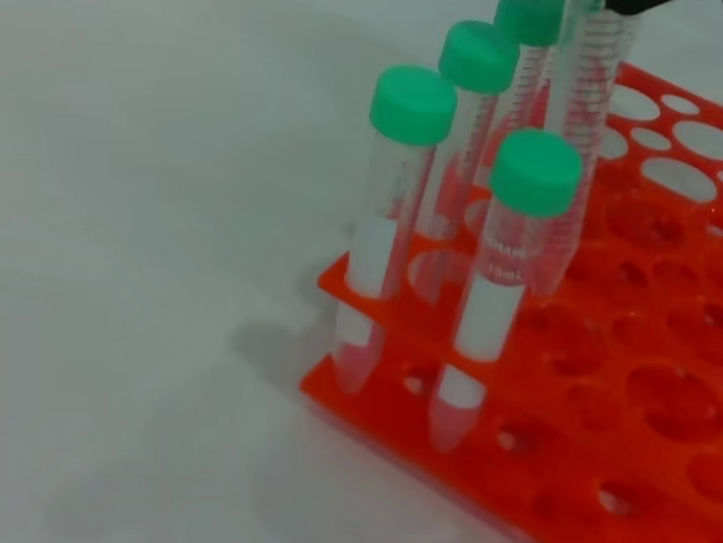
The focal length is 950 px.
Seen from the camera, the orange-red test tube rack seen at 697,540 lies at a depth of 28 centimetres.
Seen from the camera, pixel 164,364 lies at a depth of 31 centimetres.
Seen from the camera, pixel 351,469 lies at a depth of 29 centimetres.
Seen from the camera, pixel 79,367 lies at a depth of 30 centimetres.
Seen from the camera, pixel 27,189 lies at a depth of 36 centimetres.
